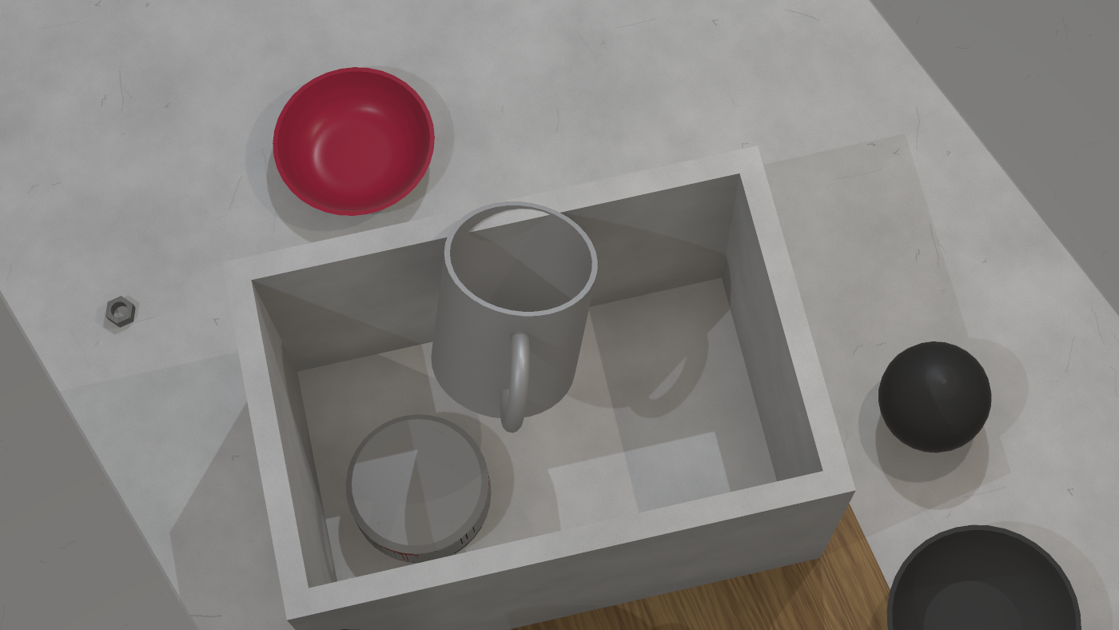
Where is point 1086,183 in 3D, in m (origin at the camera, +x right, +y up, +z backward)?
(0.601, 0.150, -2.195)

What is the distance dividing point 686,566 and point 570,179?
284mm

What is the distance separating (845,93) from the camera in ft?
4.128

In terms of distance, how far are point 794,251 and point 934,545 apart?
0.212 m

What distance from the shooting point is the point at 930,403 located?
1.123 m

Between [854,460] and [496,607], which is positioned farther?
[854,460]

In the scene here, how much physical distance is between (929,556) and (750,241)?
8.76 inches

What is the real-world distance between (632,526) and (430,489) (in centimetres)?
18.4

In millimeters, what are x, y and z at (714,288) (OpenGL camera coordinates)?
(97, 17, -1212)

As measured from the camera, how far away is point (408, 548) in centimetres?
112.8

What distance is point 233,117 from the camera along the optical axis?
1.261 meters

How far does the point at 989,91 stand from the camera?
2.234 m

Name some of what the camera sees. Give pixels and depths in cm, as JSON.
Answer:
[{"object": "mug", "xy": [504, 341], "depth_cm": 101.5}, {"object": "nut", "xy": [117, 304], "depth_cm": 121.5}]

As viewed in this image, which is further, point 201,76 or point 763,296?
point 201,76

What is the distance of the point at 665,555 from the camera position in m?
1.045

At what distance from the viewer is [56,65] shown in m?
1.277

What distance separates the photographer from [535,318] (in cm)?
100.2

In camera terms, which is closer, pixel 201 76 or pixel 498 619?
pixel 498 619
